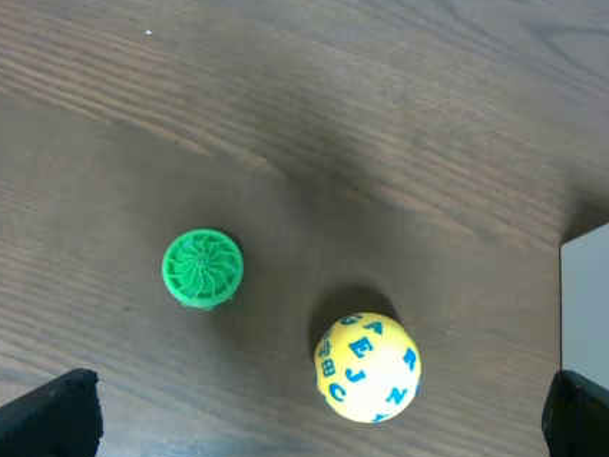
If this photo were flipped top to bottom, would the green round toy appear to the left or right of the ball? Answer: left
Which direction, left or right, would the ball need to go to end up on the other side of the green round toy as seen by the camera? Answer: left
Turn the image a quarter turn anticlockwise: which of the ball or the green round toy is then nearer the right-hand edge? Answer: the ball
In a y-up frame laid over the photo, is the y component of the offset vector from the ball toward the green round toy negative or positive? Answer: positive
